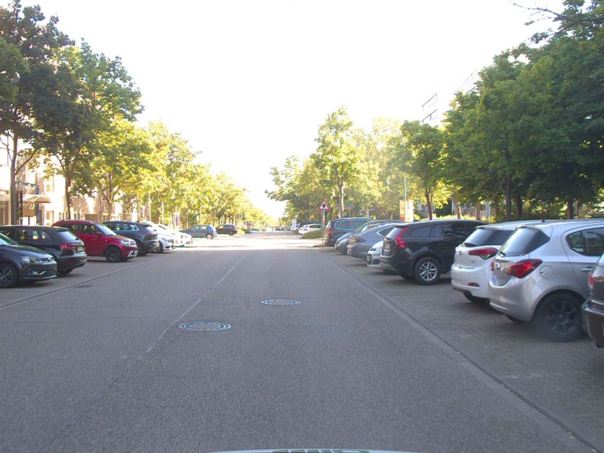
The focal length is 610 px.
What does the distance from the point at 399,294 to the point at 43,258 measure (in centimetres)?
871

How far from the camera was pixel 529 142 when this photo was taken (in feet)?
78.2

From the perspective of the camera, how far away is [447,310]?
35.2ft

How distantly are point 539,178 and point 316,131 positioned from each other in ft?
58.2

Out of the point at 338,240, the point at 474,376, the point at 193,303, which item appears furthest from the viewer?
the point at 338,240

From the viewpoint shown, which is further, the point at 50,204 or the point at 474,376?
the point at 50,204

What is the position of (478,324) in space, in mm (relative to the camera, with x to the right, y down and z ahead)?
(2652, 1409, 9230)

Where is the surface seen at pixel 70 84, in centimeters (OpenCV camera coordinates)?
(-1097, -643, 2863)

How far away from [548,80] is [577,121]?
3491 mm

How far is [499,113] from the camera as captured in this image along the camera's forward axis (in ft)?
78.1

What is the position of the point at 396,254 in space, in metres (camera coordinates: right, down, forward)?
(2.33, 0.65, 15.03)

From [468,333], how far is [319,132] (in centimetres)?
3419

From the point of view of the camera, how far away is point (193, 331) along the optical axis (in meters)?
8.63

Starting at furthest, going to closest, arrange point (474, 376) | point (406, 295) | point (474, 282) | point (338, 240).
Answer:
point (338, 240), point (406, 295), point (474, 282), point (474, 376)

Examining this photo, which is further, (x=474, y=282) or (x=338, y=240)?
(x=338, y=240)

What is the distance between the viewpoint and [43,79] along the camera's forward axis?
86.9 feet

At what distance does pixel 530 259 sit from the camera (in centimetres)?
797

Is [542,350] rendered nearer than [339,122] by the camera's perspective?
Yes

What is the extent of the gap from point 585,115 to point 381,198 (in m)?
45.6

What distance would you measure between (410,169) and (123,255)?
18.6 meters

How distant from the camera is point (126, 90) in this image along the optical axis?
35391 millimetres

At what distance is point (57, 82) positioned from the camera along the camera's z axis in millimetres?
26980

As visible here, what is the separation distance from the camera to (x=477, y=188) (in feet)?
106
